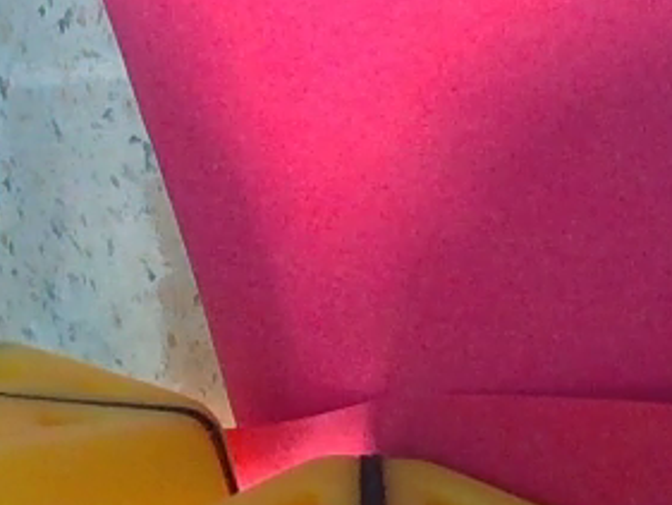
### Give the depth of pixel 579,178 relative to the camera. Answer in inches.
2.8 inches.

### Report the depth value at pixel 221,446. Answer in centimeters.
9.5 centimeters.

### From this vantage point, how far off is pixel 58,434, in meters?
0.084 meters.

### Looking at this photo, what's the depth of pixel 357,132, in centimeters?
8.6 centimeters.

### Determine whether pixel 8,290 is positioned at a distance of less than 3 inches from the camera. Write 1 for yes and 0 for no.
0

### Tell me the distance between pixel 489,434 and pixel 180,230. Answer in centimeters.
4.6 centimeters.

